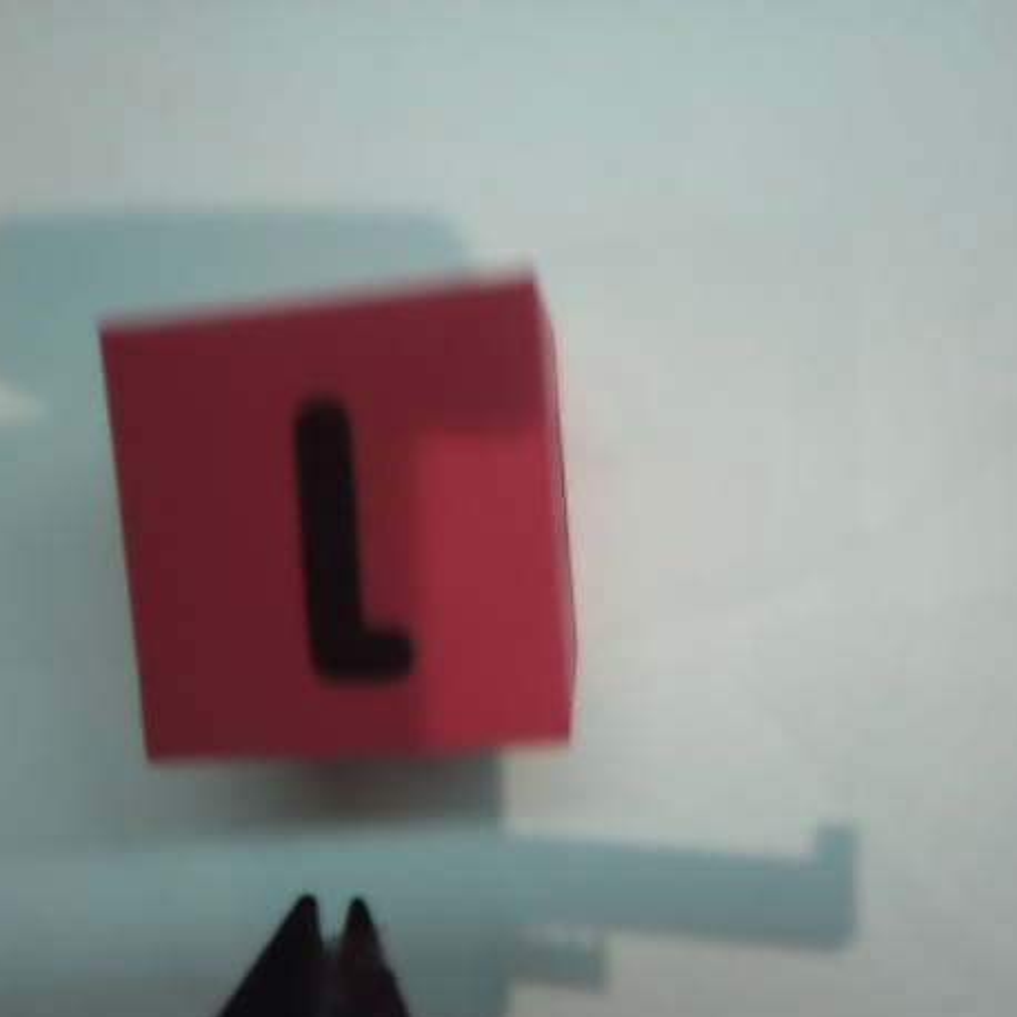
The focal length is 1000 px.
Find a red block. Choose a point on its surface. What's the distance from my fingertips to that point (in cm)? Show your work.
Where the fingertips would meet: at (329, 939), depth ≈ 9.5 cm
Red block: at (338, 534), depth ≈ 11.3 cm
Ahead = object depth - fingertip depth = 11.3 - 9.5 = 1.8 cm
Right of the fingertips ≈ -0.1 cm
Down from the fingertips ≈ -3.8 cm
Total distance = √(ahead² + right² + down²) = √(1.8² + (-0.1)² + (-3.8)²) = 4.2 cm
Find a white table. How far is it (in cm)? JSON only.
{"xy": [853, 267], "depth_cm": 14.8}
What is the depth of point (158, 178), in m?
0.166
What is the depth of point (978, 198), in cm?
14.5
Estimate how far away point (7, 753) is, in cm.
17.8
